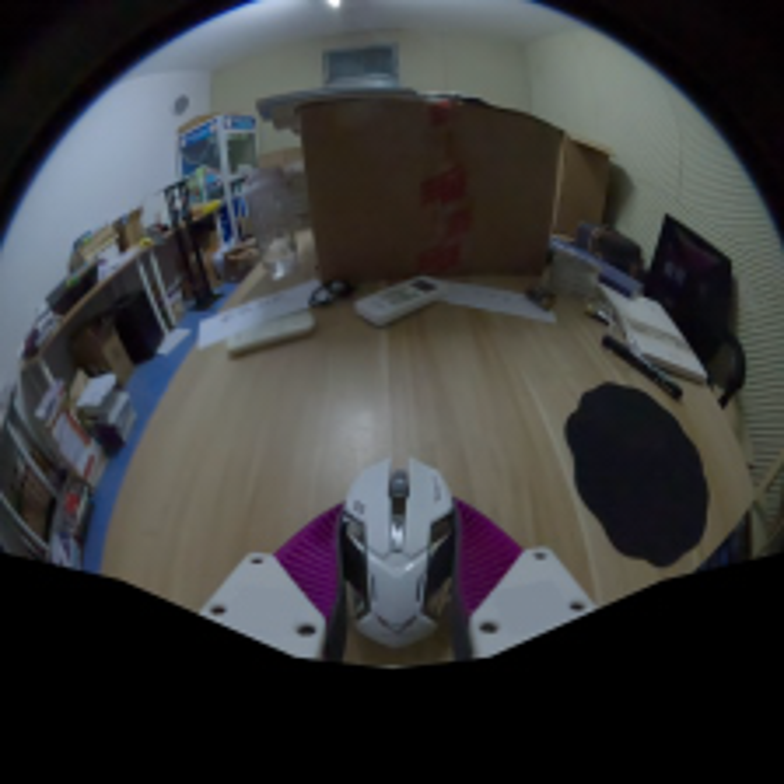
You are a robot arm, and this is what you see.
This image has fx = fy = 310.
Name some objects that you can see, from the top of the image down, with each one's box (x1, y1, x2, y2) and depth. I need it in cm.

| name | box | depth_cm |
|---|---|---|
| cardboard box | [301, 98, 564, 284] | 36.9 |
| cardboard box | [553, 136, 609, 238] | 140.5 |
| cardboard box | [259, 147, 304, 168] | 232.7 |
| cardboard box | [224, 248, 262, 284] | 232.4 |
| white rectangular device | [354, 276, 444, 326] | 38.4 |
| white paper sheet | [200, 280, 318, 350] | 43.8 |
| white paper sheet | [441, 284, 556, 322] | 41.9 |
| white rectangular device | [228, 312, 315, 357] | 37.5 |

